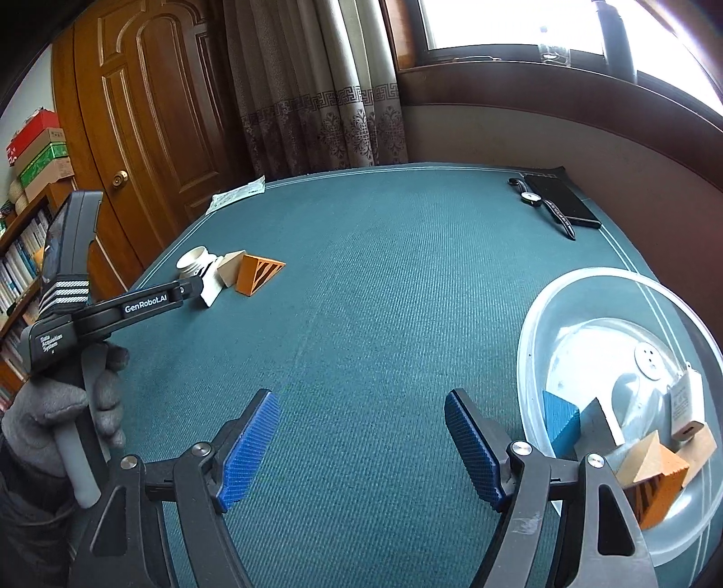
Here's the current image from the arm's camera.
In terms of distance to the camera, which is greater: point 307,297 or point 365,329? Answer in JSON.
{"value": "point 307,297"}
Next, the distance between point 311,385 and point 369,455. (in mm) No need to be exact. Answer in JSON.
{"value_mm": 65}
Which sits further from the lens, point 551,215 or point 311,385? Answer in JSON.
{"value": "point 551,215"}
Hey, which is nearer the camera, point 156,218 or point 369,455? Answer in JSON.
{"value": "point 369,455"}
How much distance separates the camera from point 566,237 in mm? No need to be exact. Answer in JSON.
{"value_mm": 254}
